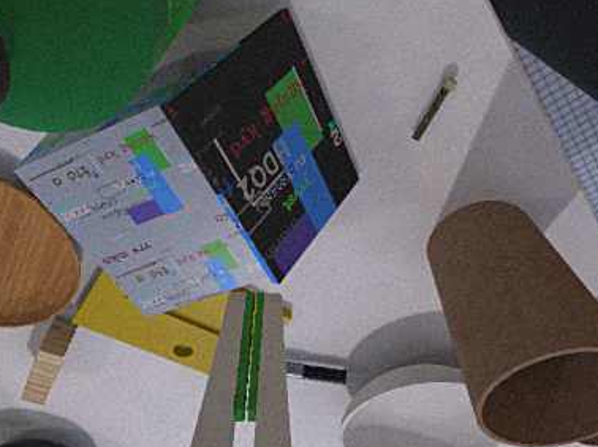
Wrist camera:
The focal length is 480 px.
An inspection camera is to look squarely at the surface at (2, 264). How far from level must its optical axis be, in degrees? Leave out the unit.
90
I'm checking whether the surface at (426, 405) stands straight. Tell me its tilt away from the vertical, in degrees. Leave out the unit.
90
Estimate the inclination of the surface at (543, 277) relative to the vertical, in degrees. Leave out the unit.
3
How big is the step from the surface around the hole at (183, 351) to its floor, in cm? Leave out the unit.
0.6
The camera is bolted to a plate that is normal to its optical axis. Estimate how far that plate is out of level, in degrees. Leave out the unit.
37
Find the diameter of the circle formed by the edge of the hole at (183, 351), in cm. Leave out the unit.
1.5
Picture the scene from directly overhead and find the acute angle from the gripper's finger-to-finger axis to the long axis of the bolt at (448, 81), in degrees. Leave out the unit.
69
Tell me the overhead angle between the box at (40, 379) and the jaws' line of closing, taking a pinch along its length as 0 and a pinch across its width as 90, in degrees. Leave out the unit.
62
